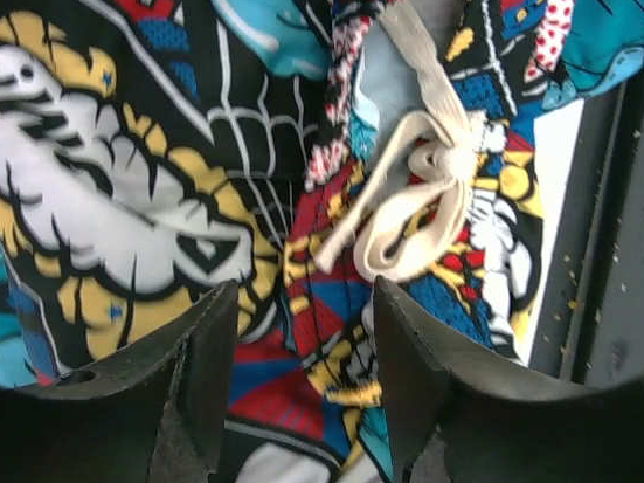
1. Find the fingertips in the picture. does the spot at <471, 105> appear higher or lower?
higher
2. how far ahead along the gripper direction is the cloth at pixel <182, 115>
approx. 0.06m
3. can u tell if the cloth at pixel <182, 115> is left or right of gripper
left
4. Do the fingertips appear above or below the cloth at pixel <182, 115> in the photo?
below
